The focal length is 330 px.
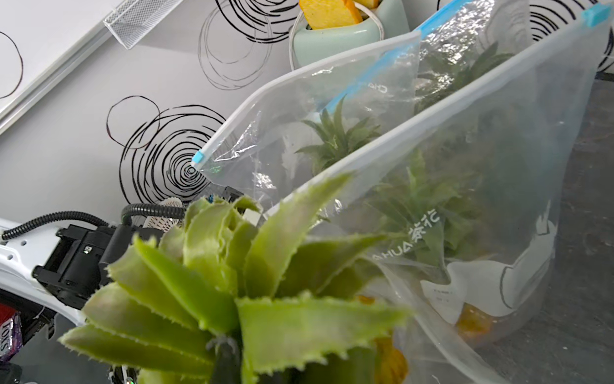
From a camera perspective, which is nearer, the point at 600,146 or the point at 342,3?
the point at 600,146

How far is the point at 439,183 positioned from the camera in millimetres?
260

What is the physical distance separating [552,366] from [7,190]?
35.09 inches

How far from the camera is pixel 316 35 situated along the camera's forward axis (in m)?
0.65

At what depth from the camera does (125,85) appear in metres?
0.65

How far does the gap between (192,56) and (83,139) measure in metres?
0.30

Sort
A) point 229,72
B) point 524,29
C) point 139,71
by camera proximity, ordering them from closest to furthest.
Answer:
1. point 524,29
2. point 139,71
3. point 229,72

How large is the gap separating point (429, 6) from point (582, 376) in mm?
601

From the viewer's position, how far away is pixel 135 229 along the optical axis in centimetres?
29.7

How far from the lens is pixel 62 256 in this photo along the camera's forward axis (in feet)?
1.08

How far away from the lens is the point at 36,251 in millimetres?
322

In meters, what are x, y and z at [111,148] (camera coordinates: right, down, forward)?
(-0.446, -0.091, 0.680)

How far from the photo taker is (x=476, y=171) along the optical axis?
270 mm

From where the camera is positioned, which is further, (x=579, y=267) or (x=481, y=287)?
(x=579, y=267)

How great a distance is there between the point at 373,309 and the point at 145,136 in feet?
2.54

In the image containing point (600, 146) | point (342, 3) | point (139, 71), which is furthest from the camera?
point (139, 71)

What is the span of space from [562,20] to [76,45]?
821 millimetres

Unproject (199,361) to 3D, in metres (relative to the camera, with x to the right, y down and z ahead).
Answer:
(-0.028, 0.041, 0.085)

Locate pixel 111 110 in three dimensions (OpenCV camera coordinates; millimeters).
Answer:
(-428, -165, 647)

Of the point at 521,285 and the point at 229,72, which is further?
the point at 229,72

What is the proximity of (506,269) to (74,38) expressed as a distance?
73.1 cm

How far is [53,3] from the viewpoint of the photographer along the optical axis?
0.51 m

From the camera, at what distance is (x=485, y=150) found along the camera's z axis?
0.869ft
